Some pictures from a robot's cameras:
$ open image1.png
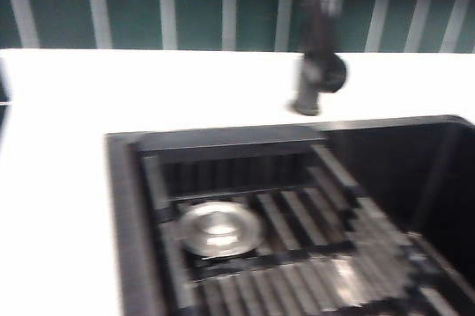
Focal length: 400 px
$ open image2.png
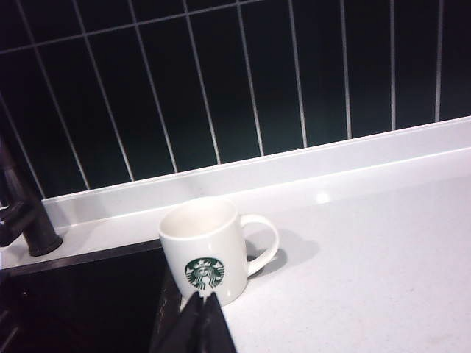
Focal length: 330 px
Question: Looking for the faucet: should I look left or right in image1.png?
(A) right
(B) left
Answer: A

